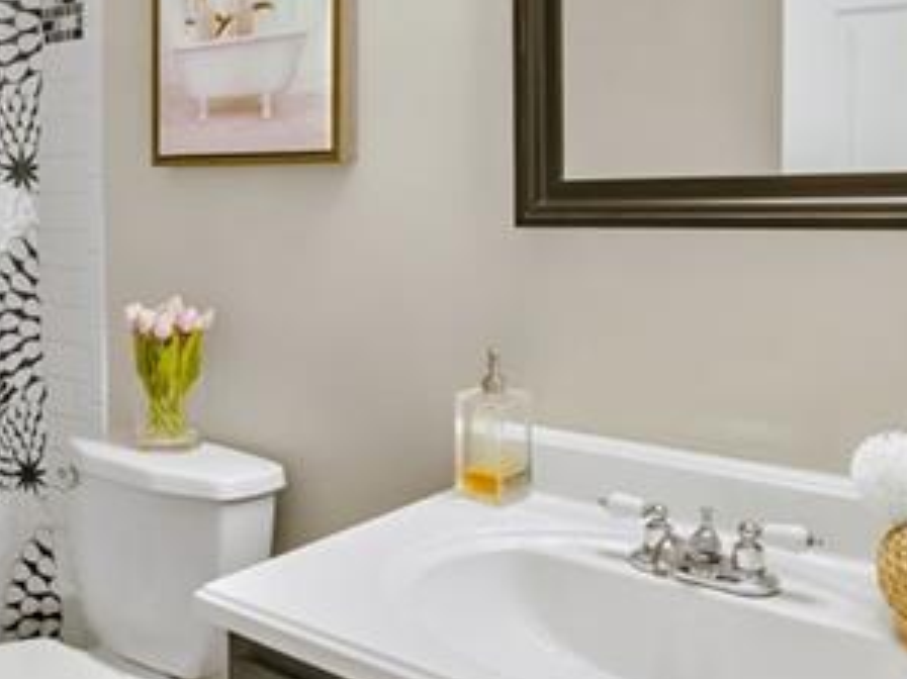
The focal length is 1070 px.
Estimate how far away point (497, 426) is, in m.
1.455
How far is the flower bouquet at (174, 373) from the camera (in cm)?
182.7
